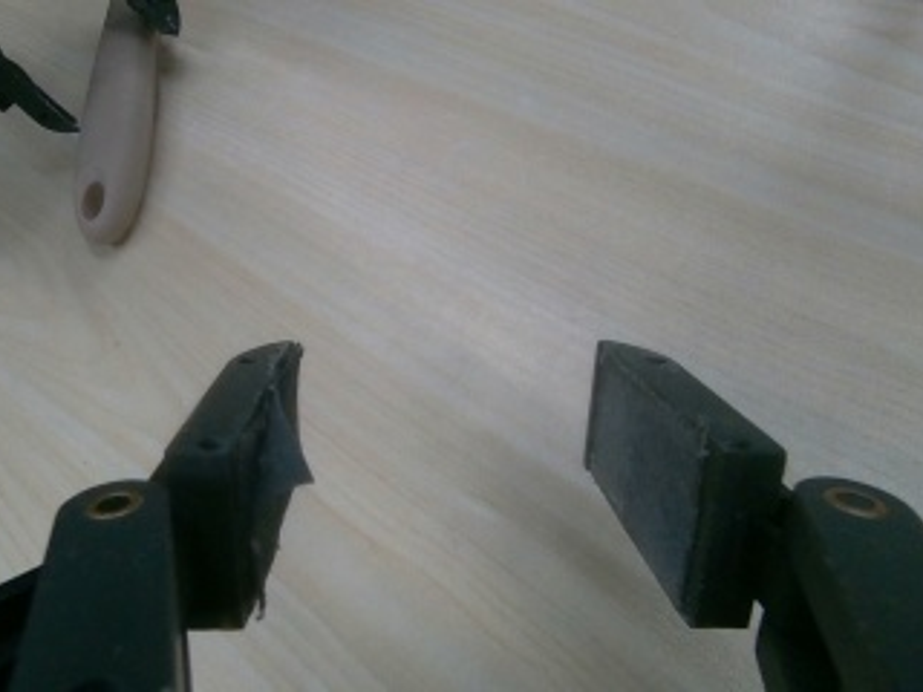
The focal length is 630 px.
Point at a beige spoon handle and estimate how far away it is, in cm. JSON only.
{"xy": [119, 111], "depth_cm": 21.8}
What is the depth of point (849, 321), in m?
0.140
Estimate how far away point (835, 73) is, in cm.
16.5
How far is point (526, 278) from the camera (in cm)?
16.5
